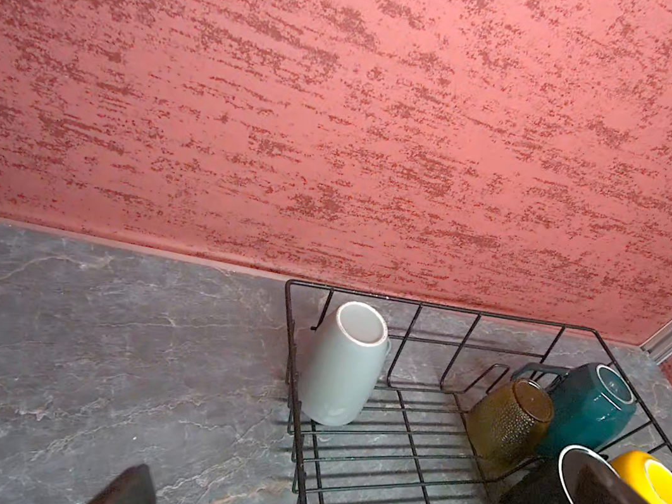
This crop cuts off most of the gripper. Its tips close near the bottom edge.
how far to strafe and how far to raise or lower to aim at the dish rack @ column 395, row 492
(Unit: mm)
37 millimeters to the right, 323 millimeters down
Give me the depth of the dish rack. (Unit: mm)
approximately 439 millimeters
